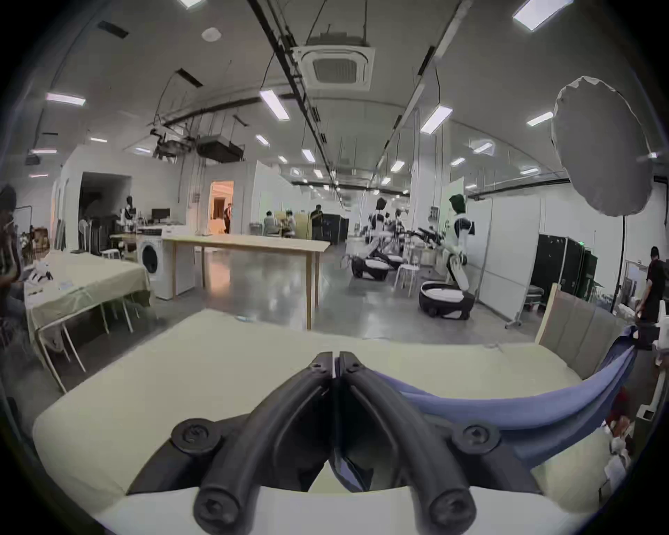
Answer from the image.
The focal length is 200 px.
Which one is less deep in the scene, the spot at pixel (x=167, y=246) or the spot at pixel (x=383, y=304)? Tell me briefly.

The spot at pixel (x=167, y=246), by the look of it.

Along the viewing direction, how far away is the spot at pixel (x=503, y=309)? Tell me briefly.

7ft from the camera.

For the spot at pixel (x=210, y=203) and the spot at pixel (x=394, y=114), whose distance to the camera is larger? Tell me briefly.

Looks like the spot at pixel (x=210, y=203).

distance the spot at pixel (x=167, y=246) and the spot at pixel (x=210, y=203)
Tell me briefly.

roughly 19ft

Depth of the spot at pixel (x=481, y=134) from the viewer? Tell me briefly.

Approximately 15ft.

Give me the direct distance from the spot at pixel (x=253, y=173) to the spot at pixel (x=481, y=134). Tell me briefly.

27ft or so.

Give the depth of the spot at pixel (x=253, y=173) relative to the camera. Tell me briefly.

Depth: 19ft.

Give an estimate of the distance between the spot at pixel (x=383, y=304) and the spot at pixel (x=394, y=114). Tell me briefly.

21ft or so.

